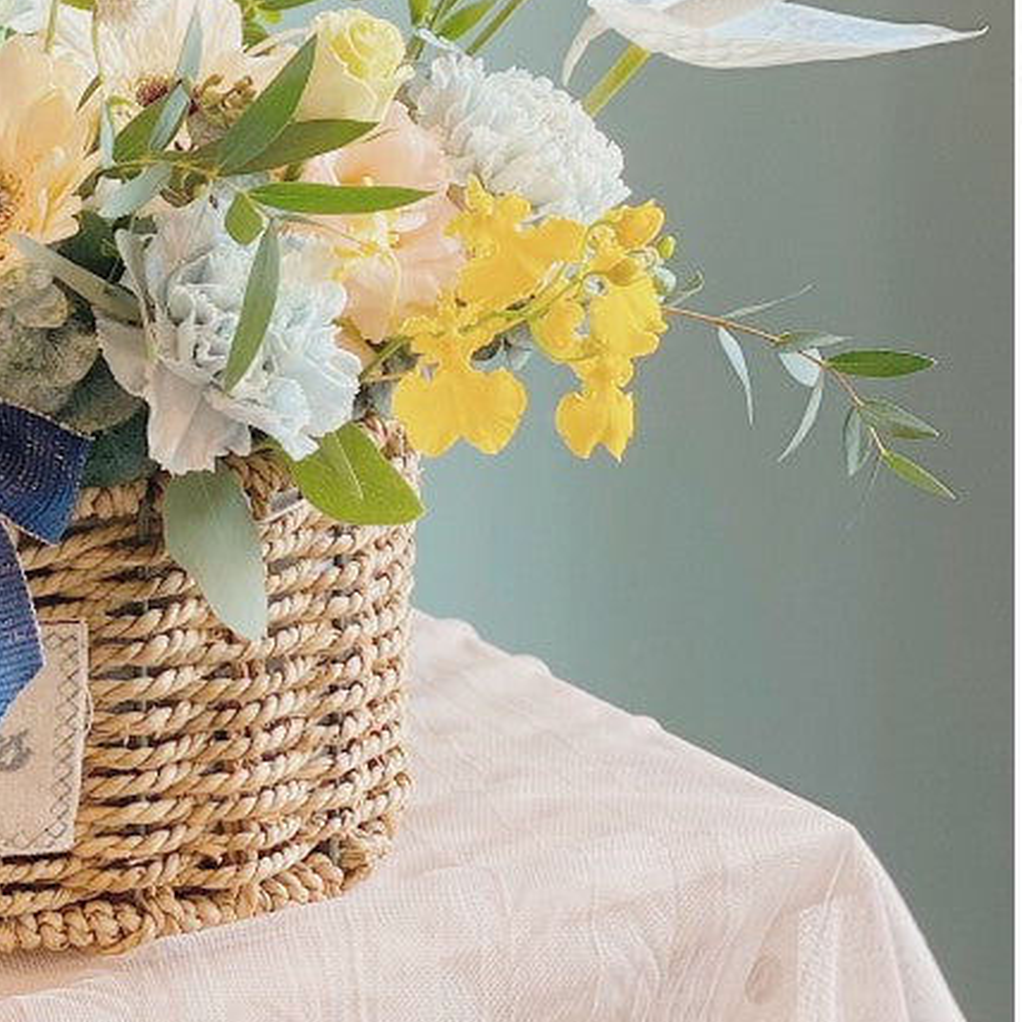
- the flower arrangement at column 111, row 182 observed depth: 36.2 in
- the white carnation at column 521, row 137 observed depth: 37.1 in
